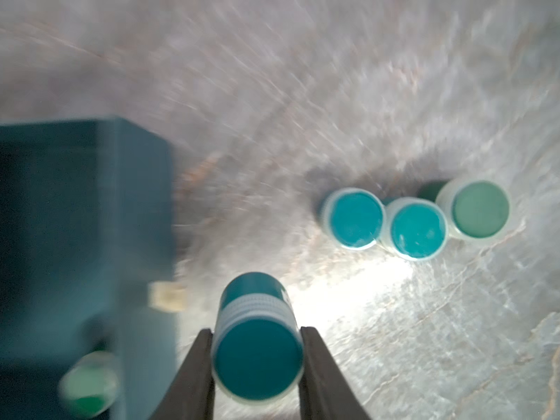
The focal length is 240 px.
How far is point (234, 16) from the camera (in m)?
0.165
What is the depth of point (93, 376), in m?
0.155
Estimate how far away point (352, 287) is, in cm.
16.9
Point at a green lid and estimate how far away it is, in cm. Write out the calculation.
Pixel: (481, 207)
Endpoints: (452, 209), (509, 209)
Apparent size = 509 - 452 = 57 px
Physical size ≈ 3.0 cm
Depth = focal length · physical size / apparent size = 240 · 3.0 / 57 = 12.6 cm
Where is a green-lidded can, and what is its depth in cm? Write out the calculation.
Pixel: (352, 216)
Endpoints: (340, 245), (361, 189)
Apparent size = √((361 - 340)² + (245 - 189)²) = 60 px
Physical size ≈ 3.3 cm
Depth = focal length · physical size / apparent size = 240 · 3.3 / 60 = 13.2 cm
